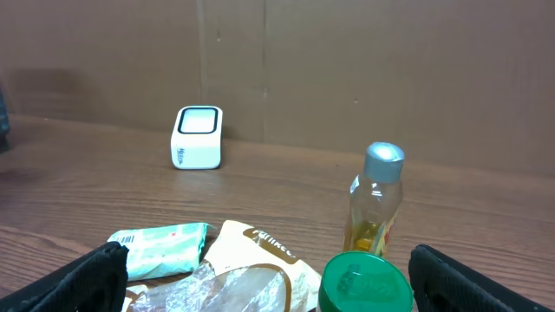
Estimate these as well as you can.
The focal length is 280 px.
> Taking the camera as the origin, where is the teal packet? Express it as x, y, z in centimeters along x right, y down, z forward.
[-12.2, 10.3, 31.2]
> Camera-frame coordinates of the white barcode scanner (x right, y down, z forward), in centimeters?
[-14.5, -4.9, 52.6]
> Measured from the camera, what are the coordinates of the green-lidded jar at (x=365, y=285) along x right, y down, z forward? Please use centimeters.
[6.7, 9.6, 20.6]
